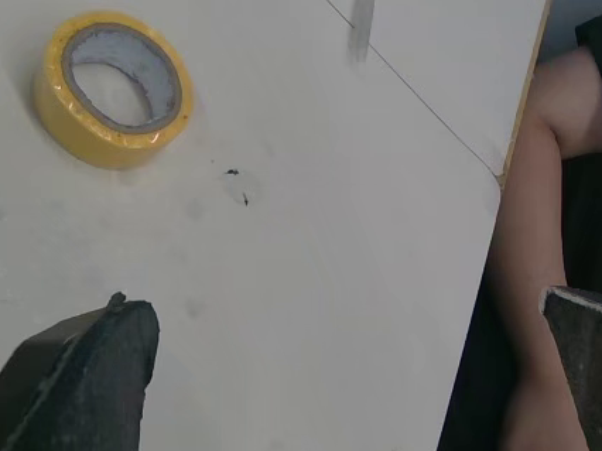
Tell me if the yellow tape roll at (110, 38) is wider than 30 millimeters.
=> Yes
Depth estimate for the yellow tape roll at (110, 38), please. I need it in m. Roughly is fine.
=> About 0.18 meters
